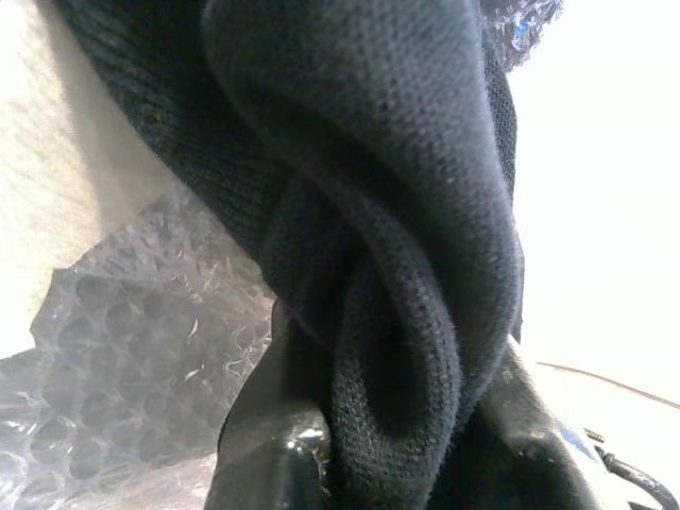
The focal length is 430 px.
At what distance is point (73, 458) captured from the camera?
0.320ft

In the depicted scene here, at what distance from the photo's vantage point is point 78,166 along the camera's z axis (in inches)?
2.80

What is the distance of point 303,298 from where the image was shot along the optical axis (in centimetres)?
6.3

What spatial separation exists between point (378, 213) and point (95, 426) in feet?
0.288

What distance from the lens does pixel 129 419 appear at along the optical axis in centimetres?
10.8

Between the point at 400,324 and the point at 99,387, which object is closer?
the point at 400,324

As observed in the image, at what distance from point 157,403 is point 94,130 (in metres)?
0.073

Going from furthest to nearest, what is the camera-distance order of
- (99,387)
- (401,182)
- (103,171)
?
(99,387) → (103,171) → (401,182)

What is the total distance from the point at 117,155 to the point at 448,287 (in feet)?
0.196

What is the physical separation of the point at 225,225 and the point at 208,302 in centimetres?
3.5

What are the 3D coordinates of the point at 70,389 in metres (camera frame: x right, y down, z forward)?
(-0.059, 0.029, 0.091)

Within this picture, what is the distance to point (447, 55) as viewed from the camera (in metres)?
0.052

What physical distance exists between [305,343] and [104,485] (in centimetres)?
8.1

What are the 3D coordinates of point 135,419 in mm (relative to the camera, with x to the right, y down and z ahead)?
(-55, 44, 112)

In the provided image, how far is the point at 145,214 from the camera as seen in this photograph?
0.082 meters

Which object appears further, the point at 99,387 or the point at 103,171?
the point at 99,387

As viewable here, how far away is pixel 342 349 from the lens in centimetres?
5.9

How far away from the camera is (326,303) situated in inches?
2.46

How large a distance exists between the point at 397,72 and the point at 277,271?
3.2 cm

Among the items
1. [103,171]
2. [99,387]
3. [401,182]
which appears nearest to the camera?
[401,182]

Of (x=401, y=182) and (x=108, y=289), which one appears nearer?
(x=401, y=182)

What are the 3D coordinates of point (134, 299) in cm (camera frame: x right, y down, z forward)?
(-4.5, 1.0, 9.1)

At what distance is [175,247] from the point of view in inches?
3.47
